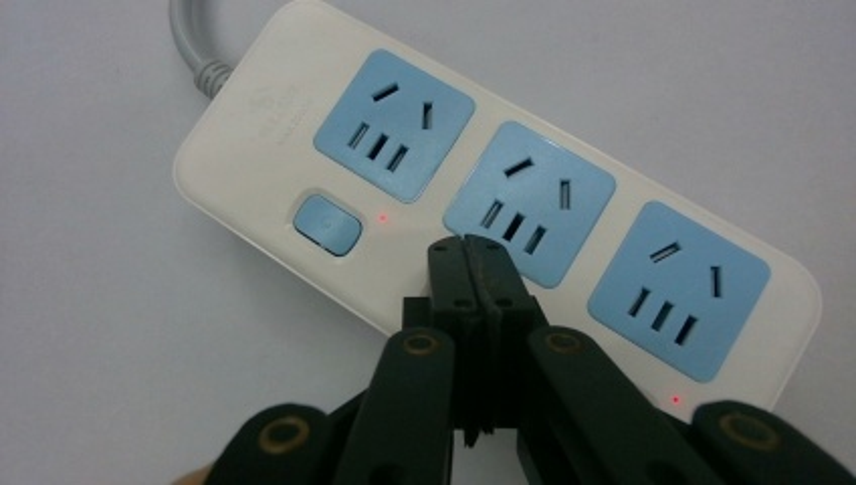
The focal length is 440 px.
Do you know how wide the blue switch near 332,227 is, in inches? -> Something like 0.4 inches.
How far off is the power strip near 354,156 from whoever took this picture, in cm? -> It's about 11.9 centimeters away.
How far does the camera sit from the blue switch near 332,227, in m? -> It's roughly 0.117 meters from the lens.
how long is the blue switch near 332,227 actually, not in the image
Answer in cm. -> I'd guess 1.7 centimeters.
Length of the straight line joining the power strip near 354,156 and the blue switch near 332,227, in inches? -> Approximately 0.8 inches.
